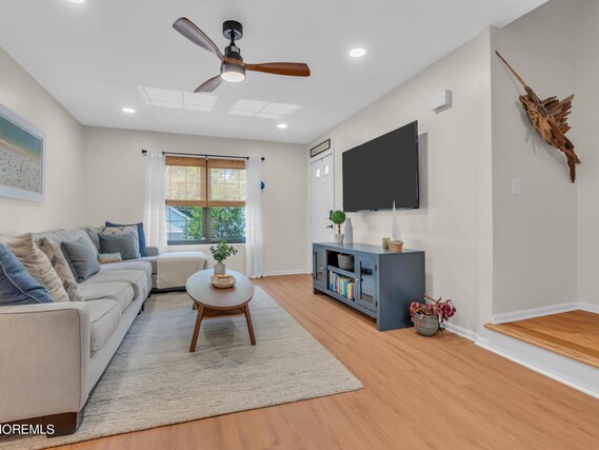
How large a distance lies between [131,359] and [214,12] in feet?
8.58

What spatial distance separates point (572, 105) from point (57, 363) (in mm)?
4253

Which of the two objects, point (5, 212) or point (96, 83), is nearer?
point (5, 212)

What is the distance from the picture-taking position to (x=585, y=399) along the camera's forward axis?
5.85 ft

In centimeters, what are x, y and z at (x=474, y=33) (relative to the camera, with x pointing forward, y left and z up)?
(252, -142, 157)

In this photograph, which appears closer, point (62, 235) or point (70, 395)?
point (70, 395)

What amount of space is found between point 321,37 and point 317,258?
2.63m

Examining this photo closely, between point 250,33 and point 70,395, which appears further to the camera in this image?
point 250,33

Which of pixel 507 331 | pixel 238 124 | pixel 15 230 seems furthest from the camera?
pixel 238 124

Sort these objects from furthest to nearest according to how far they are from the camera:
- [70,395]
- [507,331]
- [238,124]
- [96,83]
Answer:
[238,124]
[96,83]
[507,331]
[70,395]

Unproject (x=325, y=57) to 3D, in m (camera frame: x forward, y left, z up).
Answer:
(2.82, -0.24, 1.57)

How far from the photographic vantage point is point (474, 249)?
2581 millimetres

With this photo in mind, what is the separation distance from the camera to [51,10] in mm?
2079

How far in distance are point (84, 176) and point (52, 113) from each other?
132 cm

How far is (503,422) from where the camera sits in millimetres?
1565

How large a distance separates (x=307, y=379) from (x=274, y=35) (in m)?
2.62

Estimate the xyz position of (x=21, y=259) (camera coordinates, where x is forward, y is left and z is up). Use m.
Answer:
(1.65, 1.60, -0.20)

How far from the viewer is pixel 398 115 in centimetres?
344

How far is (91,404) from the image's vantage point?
162 cm

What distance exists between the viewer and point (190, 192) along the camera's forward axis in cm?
519

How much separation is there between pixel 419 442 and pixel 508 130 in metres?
2.39

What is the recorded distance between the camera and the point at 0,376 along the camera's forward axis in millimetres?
1278

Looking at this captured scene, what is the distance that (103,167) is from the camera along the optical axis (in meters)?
4.68
